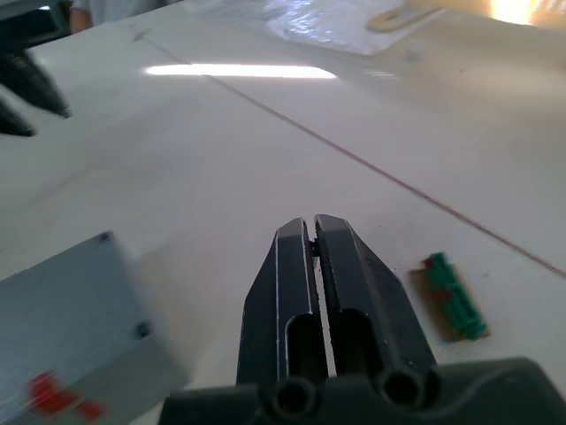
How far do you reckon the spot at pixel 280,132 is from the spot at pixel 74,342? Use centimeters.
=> The distance is about 24.0 centimeters.
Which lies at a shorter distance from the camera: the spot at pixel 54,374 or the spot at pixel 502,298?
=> The spot at pixel 54,374, I think.
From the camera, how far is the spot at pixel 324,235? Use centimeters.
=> The spot at pixel 324,235 sits about 8.1 centimeters away.
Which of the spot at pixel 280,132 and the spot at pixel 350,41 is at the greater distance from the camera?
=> Looks like the spot at pixel 350,41.
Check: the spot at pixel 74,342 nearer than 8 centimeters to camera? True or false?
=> False
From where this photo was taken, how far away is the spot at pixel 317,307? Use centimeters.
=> Approximately 6.7 centimeters.
